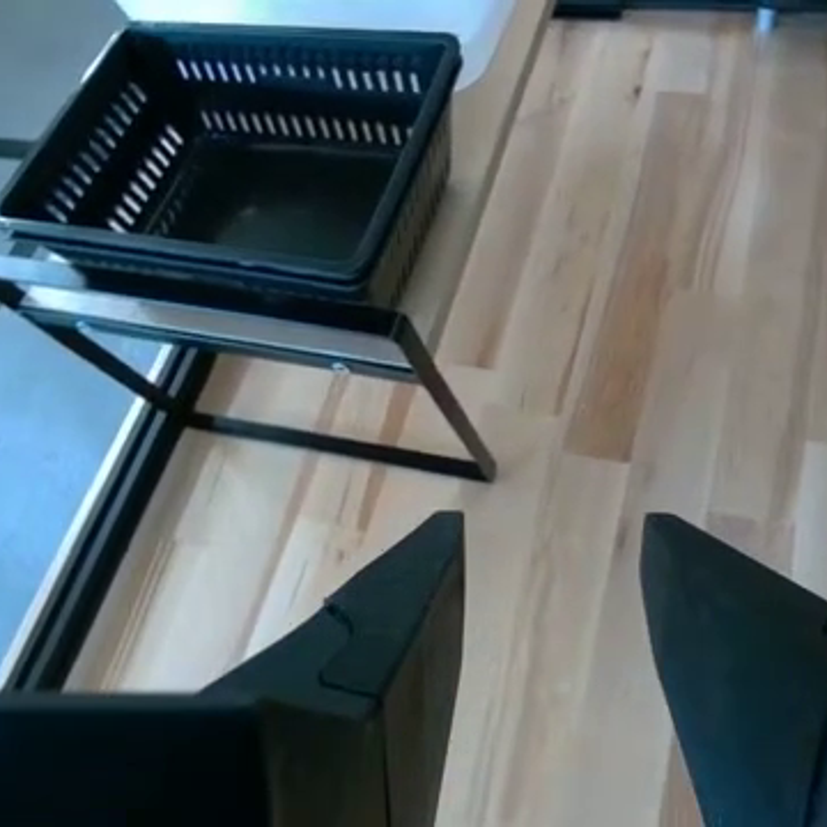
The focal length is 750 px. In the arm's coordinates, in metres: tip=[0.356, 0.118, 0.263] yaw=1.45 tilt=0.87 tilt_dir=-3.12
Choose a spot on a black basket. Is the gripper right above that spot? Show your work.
Black basket: at (235, 164)
Spot straight below the gripper: (627, 743)
Gap right in the image ≈ -0.152 m
Gap up in the image ≈ 0.230 m
Image right, in the arm's axes = (cos(yaw), sin(yaw)) = (cos(1.45), sin(1.45)) = (0.121, 0.993)
Image up, in the arm's axes = (-sin(yaw), cos(yaw)) = (-0.993, 0.121)
Move = gap right × image right + gap up × image up = -0.152 × (0.121, 0.993) + 0.230 × (-0.993, 0.121) = (-0.247, -0.123) m
New position = tip + move = (0.356, 0.118) + (-0.247, -0.123) = (0.109, -0.005) m
Distance to move = √((-0.247)² + (-0.123)²) = 0.276 m
Lined up (within 0.02 m)? 0.276 ≥ 0.02, so no
